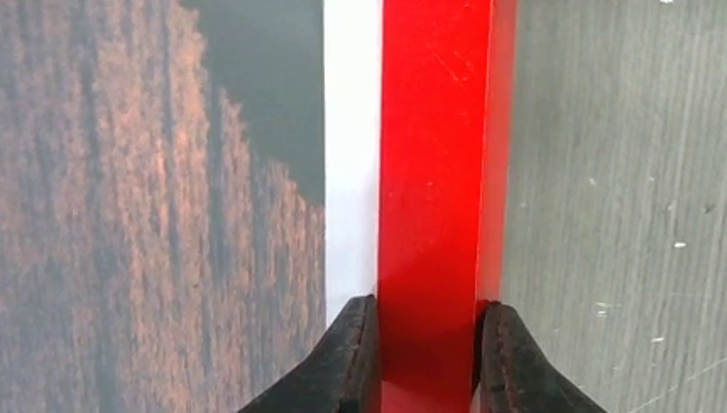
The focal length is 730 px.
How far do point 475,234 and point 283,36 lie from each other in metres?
0.141

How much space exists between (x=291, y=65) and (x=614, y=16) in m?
0.104

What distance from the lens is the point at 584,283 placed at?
242 mm

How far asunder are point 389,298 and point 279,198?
0.445 ft

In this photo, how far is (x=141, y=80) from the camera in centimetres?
25.5

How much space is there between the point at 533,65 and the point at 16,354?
0.221 metres

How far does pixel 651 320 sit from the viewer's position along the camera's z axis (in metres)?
0.241

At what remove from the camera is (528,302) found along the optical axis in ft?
0.810

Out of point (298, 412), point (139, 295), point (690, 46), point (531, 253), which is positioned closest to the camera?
point (298, 412)

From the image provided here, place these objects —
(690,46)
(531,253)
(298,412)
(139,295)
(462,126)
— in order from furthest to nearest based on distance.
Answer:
(139,295)
(531,253)
(690,46)
(462,126)
(298,412)

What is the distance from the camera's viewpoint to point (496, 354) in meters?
0.106

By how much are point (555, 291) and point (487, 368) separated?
0.489ft

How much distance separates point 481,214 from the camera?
126 mm

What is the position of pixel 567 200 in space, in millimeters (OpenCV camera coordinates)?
(68, -2, 236)

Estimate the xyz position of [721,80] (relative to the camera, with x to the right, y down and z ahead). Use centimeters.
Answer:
(11.2, -3.9, 21.8)

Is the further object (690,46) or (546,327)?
(546,327)

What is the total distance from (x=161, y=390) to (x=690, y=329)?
19.7 cm

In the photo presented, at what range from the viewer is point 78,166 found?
0.267 metres

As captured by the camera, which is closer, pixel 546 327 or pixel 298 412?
pixel 298 412

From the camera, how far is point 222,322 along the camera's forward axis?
276mm

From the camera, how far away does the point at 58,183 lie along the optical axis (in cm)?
26.9

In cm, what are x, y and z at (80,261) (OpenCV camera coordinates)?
(-10.2, 2.0, 27.7)

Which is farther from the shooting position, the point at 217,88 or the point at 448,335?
the point at 217,88
